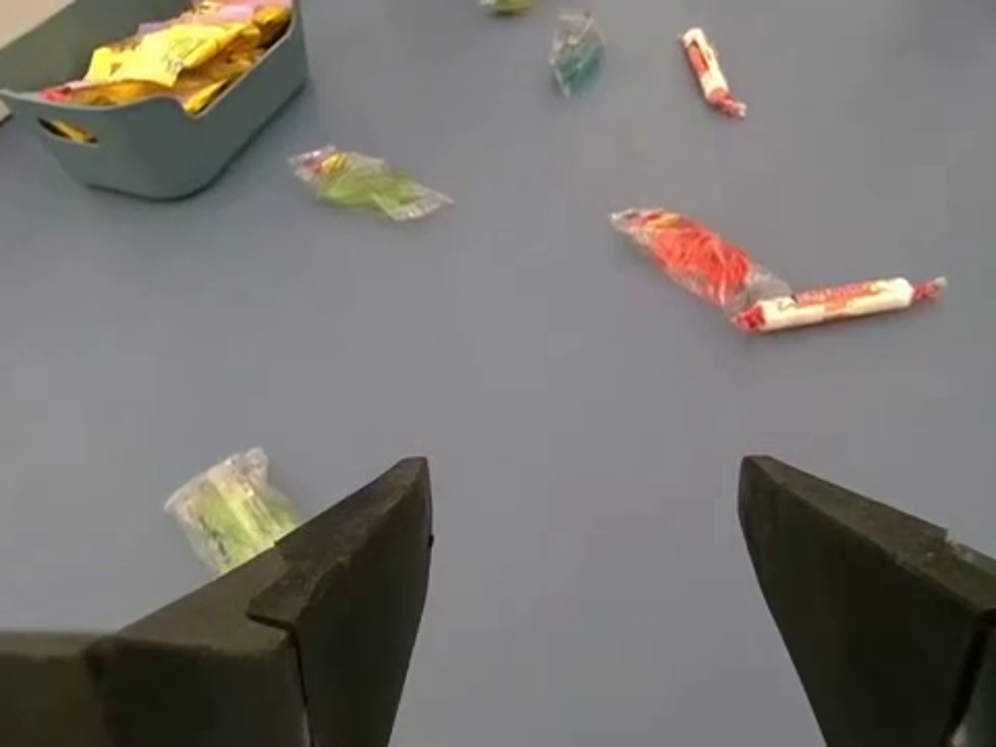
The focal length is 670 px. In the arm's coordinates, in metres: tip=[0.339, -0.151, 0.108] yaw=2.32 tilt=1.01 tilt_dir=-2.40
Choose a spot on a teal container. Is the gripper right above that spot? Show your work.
Teal container: pixel (162, 152)
Where the gripper would land: (551, 678)
Offset right in the image ≈ -0.179 m
Offset up in the image ≈ 0.226 m
Image right, in the arm's axes = (cos(yaw), sin(yaw)) = (cos(2.32), sin(2.32)) = (-0.681, 0.732)
Image up, in the arm's axes = (-sin(yaw), cos(yaw)) = (-0.732, -0.681)
Move = offset right × image right + offset up × image up = -0.179 × (-0.681, 0.732) + 0.226 × (-0.732, -0.681) = (-0.044, -0.285) m
Target = tip + move = (0.339, -0.151) + (-0.044, -0.285) = (0.295, -0.436) m
Length of the move = √((-0.044)² + (-0.285)²) = 0.288 m
Lined up (within 0.02 m)? 0.288 ≥ 0.02, so no
